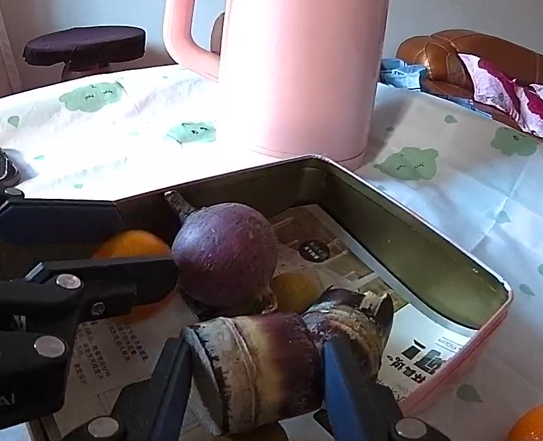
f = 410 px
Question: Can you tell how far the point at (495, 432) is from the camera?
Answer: 15.2 cm

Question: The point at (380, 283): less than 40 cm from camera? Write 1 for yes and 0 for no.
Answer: 1

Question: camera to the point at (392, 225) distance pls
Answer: 22.6 cm

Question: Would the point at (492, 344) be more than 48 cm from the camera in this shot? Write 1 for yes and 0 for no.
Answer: 0

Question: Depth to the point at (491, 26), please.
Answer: 248.5 cm

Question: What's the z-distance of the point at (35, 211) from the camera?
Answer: 13.4 cm

